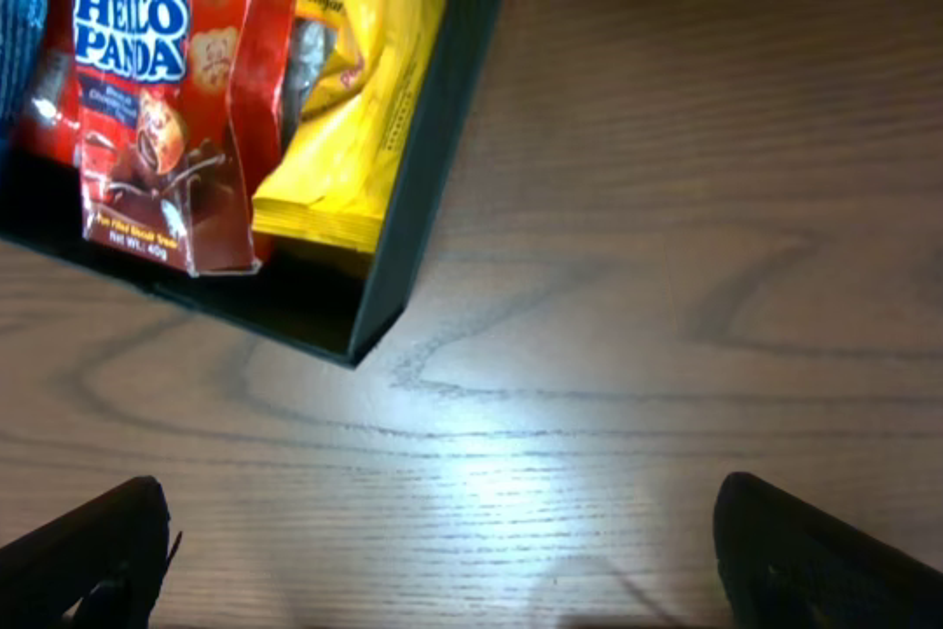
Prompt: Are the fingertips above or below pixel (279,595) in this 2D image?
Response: Above

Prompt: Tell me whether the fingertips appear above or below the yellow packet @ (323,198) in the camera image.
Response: Below

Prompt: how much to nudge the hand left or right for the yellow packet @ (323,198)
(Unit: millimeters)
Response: Left 37mm

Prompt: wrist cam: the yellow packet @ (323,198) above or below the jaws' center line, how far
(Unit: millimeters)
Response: Up 27mm

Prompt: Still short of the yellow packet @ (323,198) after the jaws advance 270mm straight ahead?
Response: No

